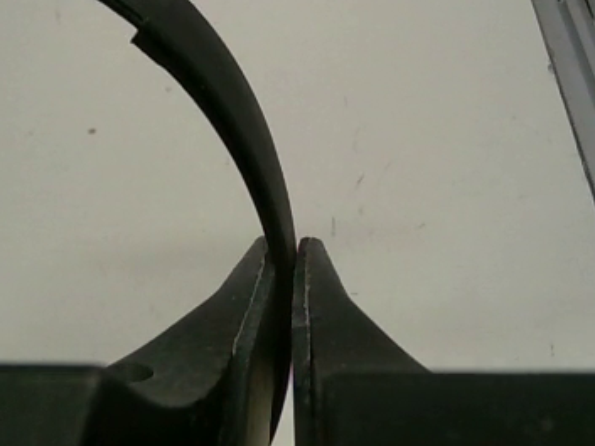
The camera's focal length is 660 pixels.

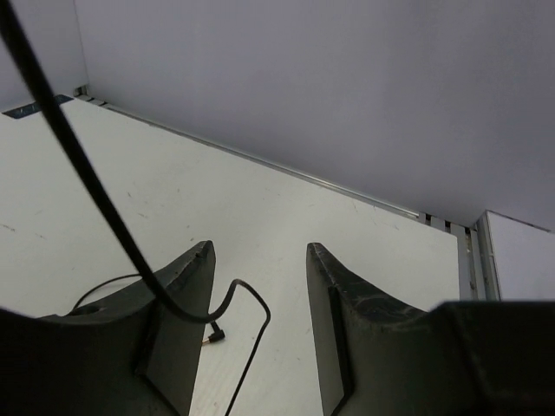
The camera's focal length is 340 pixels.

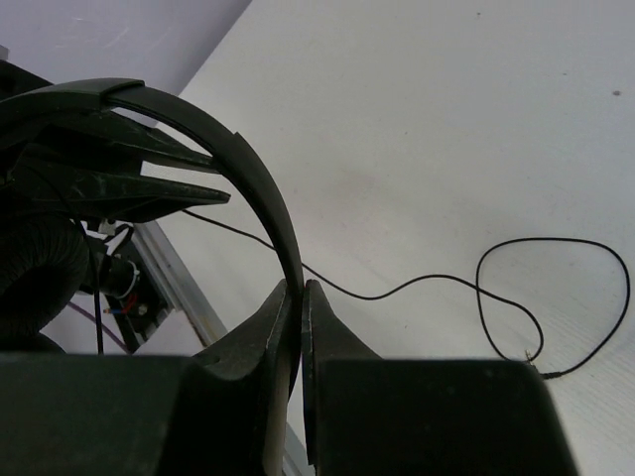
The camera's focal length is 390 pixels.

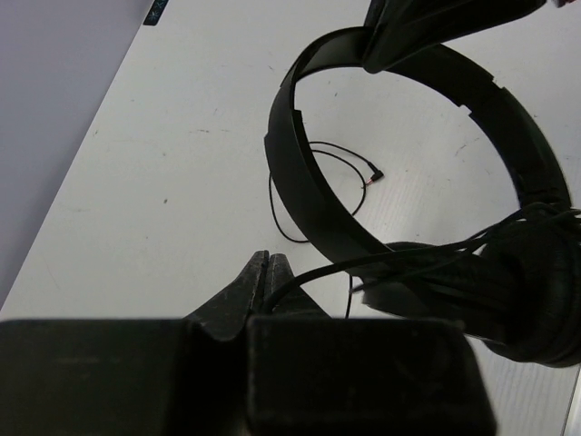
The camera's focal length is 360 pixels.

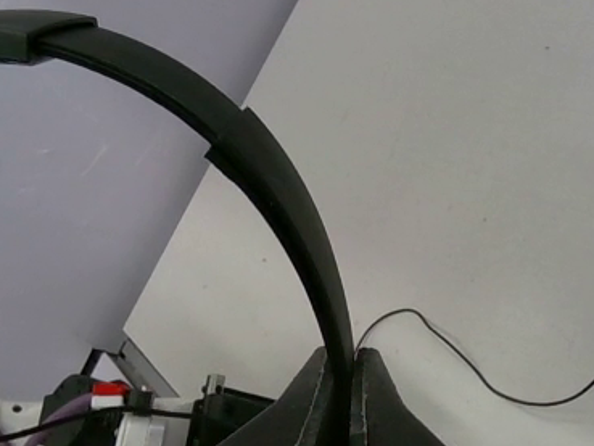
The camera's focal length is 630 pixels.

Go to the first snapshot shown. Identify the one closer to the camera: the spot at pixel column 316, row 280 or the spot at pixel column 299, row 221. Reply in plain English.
Comparing the spot at pixel column 316, row 280 and the spot at pixel column 299, row 221, the smaller distance from the camera belongs to the spot at pixel column 316, row 280.
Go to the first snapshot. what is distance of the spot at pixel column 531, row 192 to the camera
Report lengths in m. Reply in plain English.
The z-distance from the camera to the spot at pixel column 531, row 192 is 0.477 meters.
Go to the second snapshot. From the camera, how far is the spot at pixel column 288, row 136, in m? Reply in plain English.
In camera coordinates, the spot at pixel column 288, row 136 has a depth of 0.555 meters.
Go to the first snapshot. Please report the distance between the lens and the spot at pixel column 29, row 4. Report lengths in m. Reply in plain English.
The photo places the spot at pixel column 29, row 4 at a depth of 0.658 meters.
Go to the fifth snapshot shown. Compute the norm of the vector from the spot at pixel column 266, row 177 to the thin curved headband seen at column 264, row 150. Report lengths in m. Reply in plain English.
distance from the spot at pixel column 266, row 177 to the thin curved headband seen at column 264, row 150 is roughly 0.007 meters
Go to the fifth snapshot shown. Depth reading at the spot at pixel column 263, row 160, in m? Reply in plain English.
The camera is separated from the spot at pixel column 263, row 160 by 0.113 meters.
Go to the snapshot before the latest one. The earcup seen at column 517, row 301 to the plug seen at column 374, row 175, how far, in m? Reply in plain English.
A string stretched from the earcup seen at column 517, row 301 to the plug seen at column 374, row 175 would measure 0.246 meters.
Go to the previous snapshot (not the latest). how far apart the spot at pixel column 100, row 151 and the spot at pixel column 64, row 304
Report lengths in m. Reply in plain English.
A straight line from the spot at pixel column 100, row 151 to the spot at pixel column 64, row 304 would be 0.241 meters long.
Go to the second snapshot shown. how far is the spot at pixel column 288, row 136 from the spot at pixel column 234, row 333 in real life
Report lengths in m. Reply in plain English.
As the crow flies, the spot at pixel column 234, row 333 to the spot at pixel column 288, row 136 is 0.346 meters.
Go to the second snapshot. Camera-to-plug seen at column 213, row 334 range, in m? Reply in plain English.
The plug seen at column 213, row 334 sits 0.297 meters from the camera.
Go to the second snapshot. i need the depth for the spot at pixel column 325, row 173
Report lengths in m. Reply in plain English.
The spot at pixel column 325, row 173 sits 0.563 meters from the camera.
